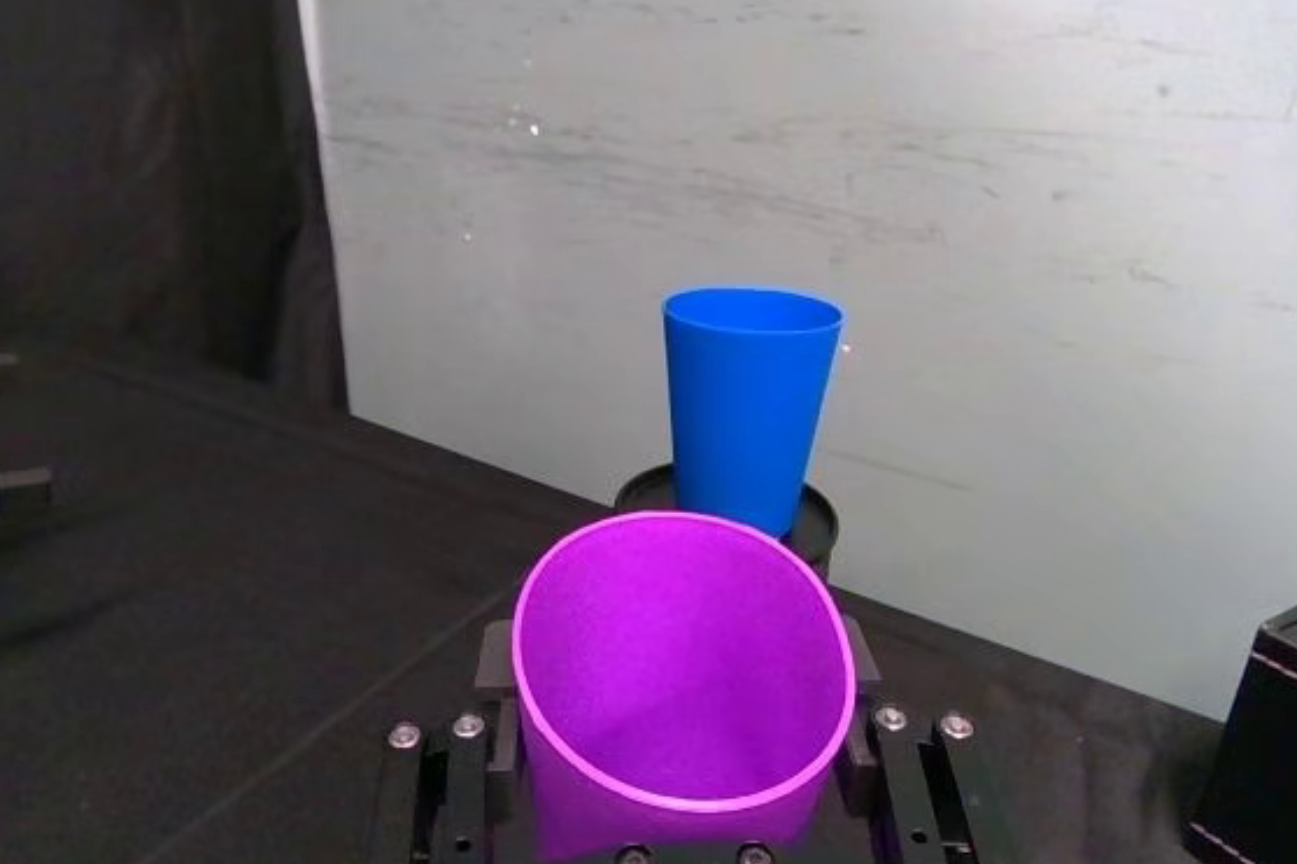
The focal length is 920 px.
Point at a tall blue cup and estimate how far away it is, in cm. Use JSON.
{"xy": [748, 348], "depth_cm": 29.9}
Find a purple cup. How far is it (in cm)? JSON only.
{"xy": [681, 650], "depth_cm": 17.1}
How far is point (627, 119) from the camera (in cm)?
79.5
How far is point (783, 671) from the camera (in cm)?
16.0
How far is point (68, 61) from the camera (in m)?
0.80
